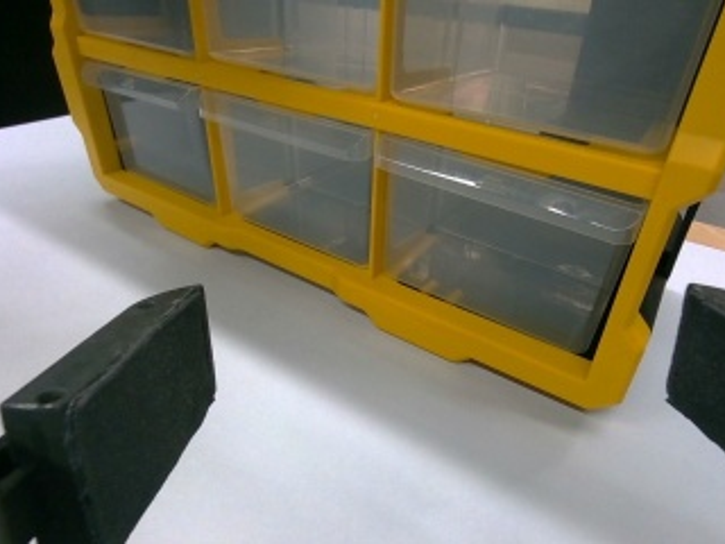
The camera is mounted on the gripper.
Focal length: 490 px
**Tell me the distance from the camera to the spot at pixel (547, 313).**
The spot at pixel (547, 313) sits about 22.4 cm away.

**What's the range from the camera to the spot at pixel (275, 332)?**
The spot at pixel (275, 332) sits about 27.0 cm away.

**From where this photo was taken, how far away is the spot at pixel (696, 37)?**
The camera is 14.6 cm from the spot at pixel (696, 37).

